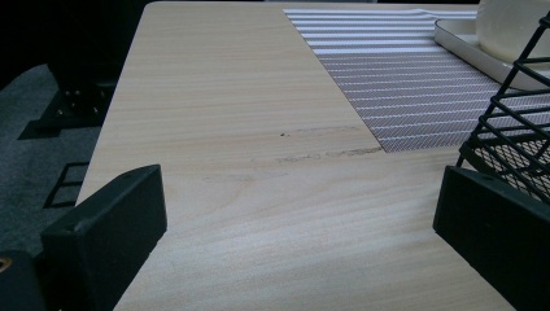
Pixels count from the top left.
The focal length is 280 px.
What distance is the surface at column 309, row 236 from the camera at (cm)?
That's 14.0 centimeters.
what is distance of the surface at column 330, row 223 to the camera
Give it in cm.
I'd estimate 14.6 centimeters.
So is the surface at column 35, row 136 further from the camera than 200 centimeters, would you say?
No
